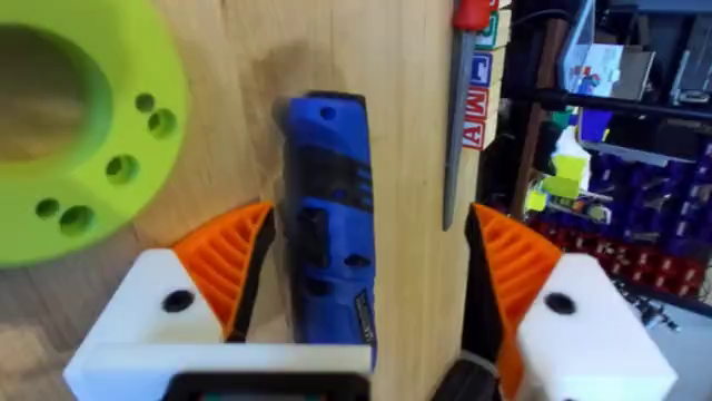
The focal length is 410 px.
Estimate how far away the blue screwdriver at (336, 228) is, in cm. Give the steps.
Actual span ≈ 4.9 cm
Edge pixels: (283, 230), (372, 227)
Span in the image = √((372 - 283)² + (230 - 227)²) = 89 px
Depth = focal length × actual span / span in the image = 410 × 4.9 / 89 = 22.6 cm
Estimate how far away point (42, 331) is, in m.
0.14
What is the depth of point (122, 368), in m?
0.11
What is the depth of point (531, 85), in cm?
119.7
